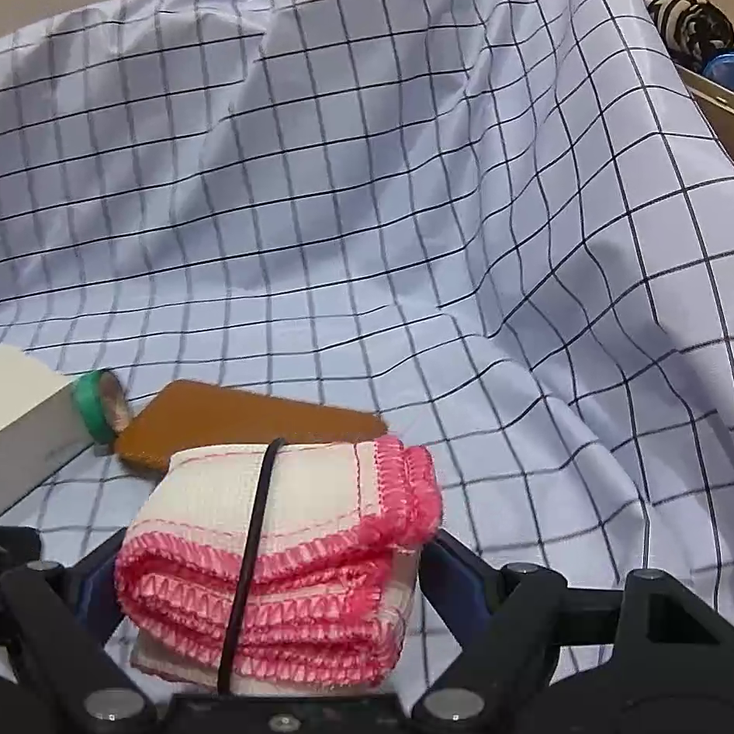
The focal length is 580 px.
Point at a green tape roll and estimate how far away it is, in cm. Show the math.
Position in the image: (98, 395)
Edges: (88, 372), (116, 436)
Size in pixels = √((116 − 88)² + (436 − 372)²) = 70 px
Physical size ≈ 4.3 cm
Depth = focal length × physical size ÷ size in pixels = 580 × 4.3 ÷ 70 = 35.6 cm
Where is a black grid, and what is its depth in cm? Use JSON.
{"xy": [443, 192], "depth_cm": 43.4}
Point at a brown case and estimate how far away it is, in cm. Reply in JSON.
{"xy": [188, 413], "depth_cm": 35.1}
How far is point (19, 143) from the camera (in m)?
0.439
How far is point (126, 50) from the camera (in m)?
0.410
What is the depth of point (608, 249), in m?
0.266
